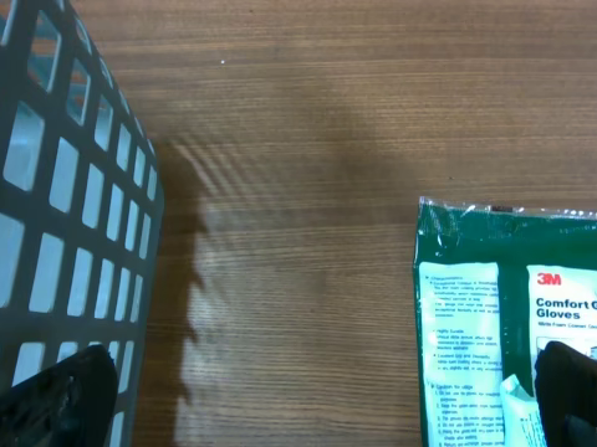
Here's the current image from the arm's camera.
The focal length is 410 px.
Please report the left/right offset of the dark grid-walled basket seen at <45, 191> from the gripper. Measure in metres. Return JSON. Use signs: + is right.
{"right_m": -0.099}
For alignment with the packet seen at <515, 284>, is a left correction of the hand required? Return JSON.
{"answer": false}
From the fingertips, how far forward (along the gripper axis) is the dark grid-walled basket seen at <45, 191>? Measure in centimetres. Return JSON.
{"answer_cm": 6.1}
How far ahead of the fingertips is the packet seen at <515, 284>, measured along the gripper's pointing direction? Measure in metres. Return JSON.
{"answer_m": 0.151}
